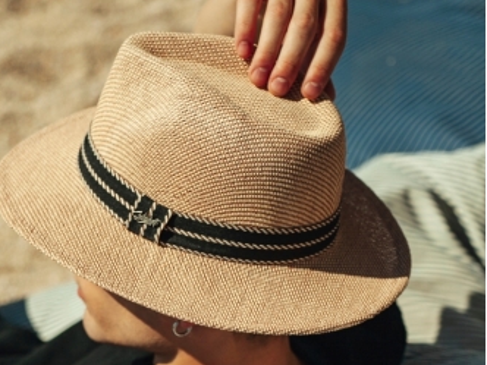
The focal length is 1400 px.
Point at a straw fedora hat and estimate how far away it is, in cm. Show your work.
Position in the image: (207, 198)
Endpoints: (31, 137), (407, 268)
Apparent span = sqrt((407 - 31)^2 + (268 - 137)^2) = 398 px
Physical span ≈ 31.2 cm
Distance = focal length * physical span / apparent span = 1400 * 31.2 / 398 = 109.7 cm
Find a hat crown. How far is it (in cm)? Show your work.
Position in the image: (217, 137)
Endpoints: (106, 84), (341, 192)
Apparent span = sqrt((341 - 106)^2 + (192 - 84)^2) = 259 px
Physical span ≈ 20.0 cm
Distance = focal length * physical span / apparent span = 1400 * 20.0 / 259 = 108.1 cm
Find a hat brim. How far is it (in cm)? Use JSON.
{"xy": [198, 276], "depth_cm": 108.7}
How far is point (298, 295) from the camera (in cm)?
110.4
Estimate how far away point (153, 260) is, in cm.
109.3
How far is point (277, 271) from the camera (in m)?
1.099
